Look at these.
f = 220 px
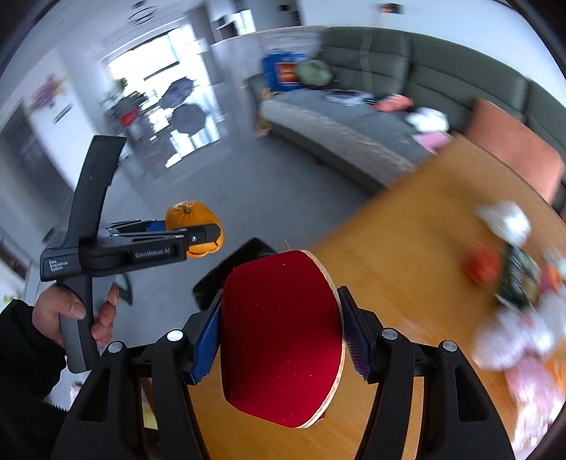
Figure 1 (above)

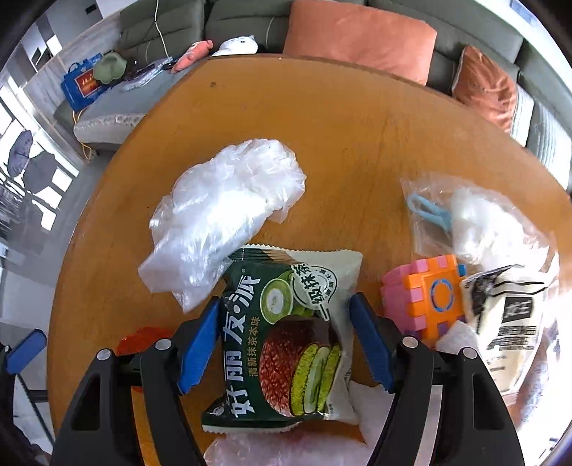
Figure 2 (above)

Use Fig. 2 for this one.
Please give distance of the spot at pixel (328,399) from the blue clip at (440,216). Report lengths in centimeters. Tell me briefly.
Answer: Around 13.5 centimetres.
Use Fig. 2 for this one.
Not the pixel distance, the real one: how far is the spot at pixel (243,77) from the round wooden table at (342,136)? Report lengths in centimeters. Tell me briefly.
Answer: Roughly 15.0 centimetres.
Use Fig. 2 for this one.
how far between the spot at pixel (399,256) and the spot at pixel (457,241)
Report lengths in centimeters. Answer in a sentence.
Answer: They're about 4.4 centimetres apart.
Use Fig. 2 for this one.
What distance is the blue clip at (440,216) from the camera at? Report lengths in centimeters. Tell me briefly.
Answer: Looks like 13.1 centimetres.
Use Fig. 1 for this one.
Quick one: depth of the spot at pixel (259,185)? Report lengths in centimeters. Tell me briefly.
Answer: 140.2 centimetres from the camera.
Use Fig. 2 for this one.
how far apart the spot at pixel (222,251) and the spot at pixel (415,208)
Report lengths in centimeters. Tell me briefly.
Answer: Straight line: 13.4 centimetres.
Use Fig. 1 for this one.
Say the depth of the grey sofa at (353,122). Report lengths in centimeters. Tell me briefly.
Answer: 91.1 centimetres, roughly.
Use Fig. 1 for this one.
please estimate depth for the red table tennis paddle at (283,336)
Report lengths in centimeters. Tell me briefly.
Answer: Around 8.9 centimetres.
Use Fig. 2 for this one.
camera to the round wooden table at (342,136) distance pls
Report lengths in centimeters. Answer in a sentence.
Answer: I'd say 17.1 centimetres.
